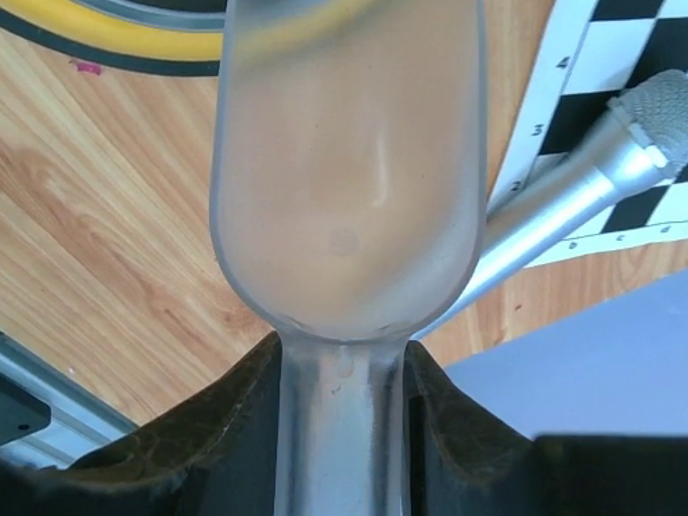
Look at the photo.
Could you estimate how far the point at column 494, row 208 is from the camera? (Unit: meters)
0.334 m
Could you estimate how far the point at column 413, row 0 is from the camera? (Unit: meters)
0.137 m
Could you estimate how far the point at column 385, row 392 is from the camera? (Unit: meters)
0.130 m
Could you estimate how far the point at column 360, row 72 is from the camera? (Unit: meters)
0.135 m
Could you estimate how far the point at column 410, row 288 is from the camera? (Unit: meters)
0.134 m
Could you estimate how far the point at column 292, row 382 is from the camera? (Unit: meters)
0.121 m
